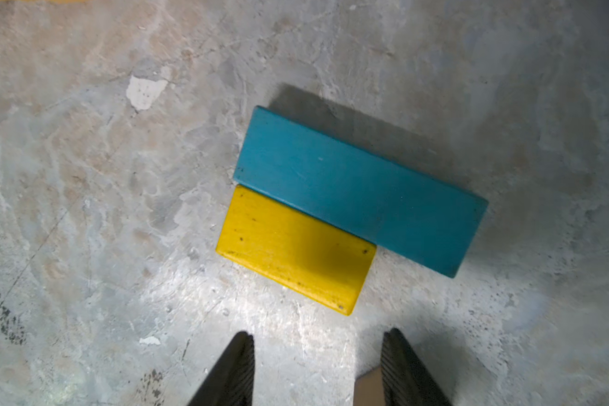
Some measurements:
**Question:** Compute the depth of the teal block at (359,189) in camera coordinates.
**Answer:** 11.6 cm

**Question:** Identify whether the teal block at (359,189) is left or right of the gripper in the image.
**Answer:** right

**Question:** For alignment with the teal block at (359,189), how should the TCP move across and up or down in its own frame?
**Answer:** 1.8 cm to the right and 3.0 cm up

